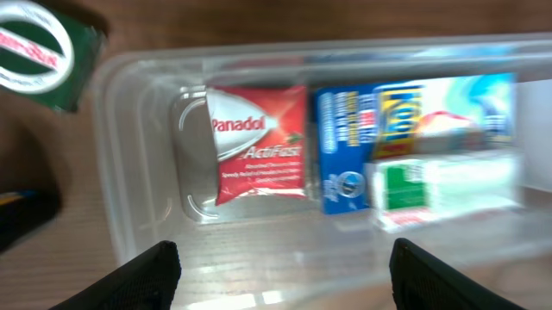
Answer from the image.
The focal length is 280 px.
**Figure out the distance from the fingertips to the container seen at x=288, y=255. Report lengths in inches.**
6.9 inches in a straight line.

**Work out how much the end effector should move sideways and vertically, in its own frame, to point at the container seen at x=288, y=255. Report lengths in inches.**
It's 0.4 inches right and 4.9 inches down in the gripper's frame.

